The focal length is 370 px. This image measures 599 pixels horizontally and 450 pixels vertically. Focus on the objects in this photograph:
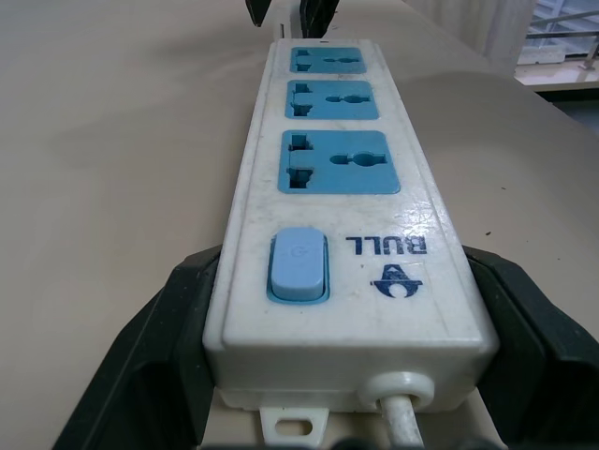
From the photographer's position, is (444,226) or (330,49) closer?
(444,226)

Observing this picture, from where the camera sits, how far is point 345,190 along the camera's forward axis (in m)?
0.100

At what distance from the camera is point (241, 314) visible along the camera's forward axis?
0.072 meters

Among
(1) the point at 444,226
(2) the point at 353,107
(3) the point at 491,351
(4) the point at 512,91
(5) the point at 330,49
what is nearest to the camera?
(3) the point at 491,351

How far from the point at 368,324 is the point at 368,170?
0.051 m

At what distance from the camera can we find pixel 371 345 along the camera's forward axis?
6.9cm

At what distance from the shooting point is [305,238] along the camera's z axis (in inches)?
3.25

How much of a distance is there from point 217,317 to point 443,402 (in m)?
0.054

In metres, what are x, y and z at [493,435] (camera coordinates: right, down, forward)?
(0.047, 0.051, 0.089)

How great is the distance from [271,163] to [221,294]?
0.160 ft

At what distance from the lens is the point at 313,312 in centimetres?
7.3

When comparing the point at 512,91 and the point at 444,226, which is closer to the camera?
the point at 444,226

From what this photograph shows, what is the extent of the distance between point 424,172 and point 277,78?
84 mm

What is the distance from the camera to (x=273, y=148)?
118mm

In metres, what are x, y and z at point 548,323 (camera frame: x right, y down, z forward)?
(0.043, 0.017, 0.063)

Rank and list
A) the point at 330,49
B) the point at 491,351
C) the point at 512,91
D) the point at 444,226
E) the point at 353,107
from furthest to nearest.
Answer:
the point at 512,91, the point at 330,49, the point at 353,107, the point at 444,226, the point at 491,351

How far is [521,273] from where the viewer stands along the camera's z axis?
0.250ft

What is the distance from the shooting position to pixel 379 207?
0.095m

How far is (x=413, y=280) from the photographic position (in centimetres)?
7.8

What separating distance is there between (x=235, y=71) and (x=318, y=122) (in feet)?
0.573

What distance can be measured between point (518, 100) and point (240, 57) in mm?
207

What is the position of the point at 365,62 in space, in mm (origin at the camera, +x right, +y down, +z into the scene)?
(31, -76, 171)
